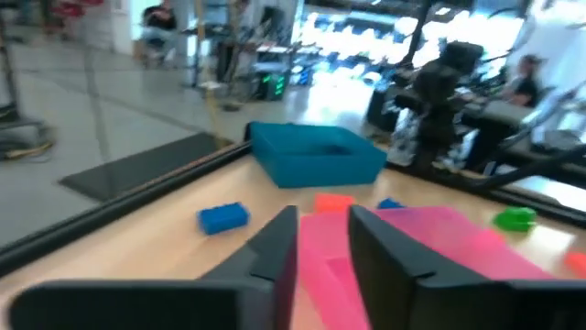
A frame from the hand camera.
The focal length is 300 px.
If this photo were flipped left to right, would the orange block @ (330, 203) appear to the right or left of the blue block @ (226, 216)?
Answer:
Left
Coming at the blue block @ (226, 216) from the same side as the orange block @ (330, 203): is that the left or right in the camera image?
Answer:
Right
